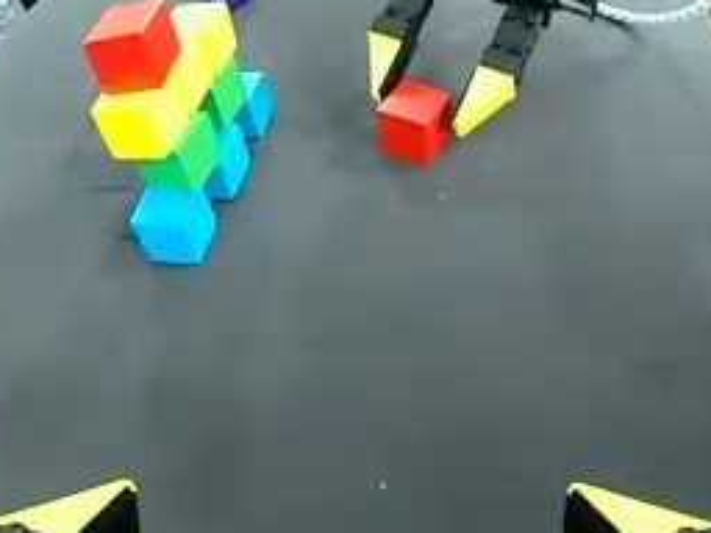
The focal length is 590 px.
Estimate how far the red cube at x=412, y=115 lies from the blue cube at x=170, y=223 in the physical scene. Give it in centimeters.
13.5 centimeters.
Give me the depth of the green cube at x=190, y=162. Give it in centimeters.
26.7 centimeters.
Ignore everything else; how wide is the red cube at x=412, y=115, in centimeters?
3.7 centimeters.
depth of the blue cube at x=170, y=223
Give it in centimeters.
27.1 centimeters.
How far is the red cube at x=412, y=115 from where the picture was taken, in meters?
0.296 meters.
